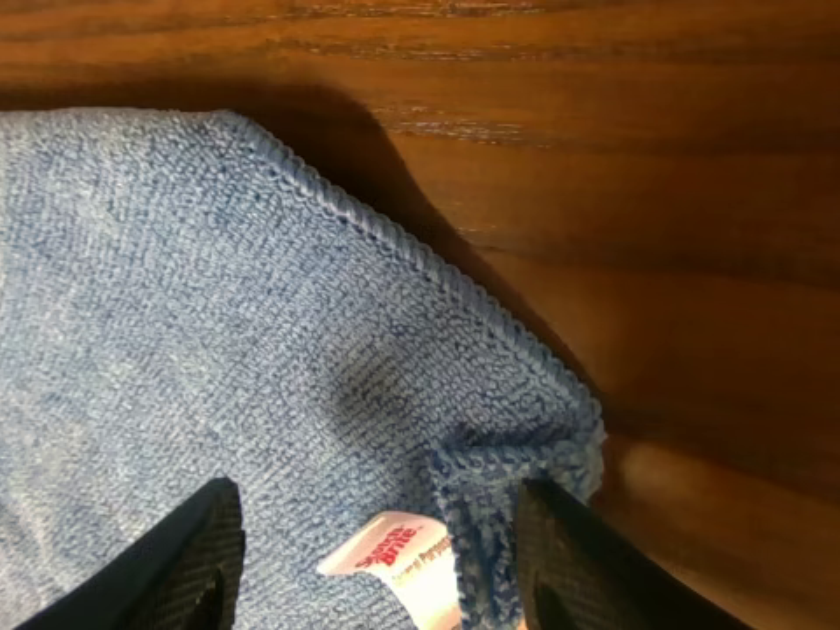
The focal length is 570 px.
In the approach direction, what's the distance between the fingertips and the blue cloth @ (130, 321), in cm? Leave out the unit. 4.0
I'm trying to aim at the blue cloth — tell me the sideways and up/down shift. Answer in cm. left by 5.3 and up by 1.8
In which direction and by how much should the end effector translate sideways to align with the white tag, in cm? right by 0.5
Work out whether, in its camera frame, the gripper shifts up or down to point straight at the white tag. down
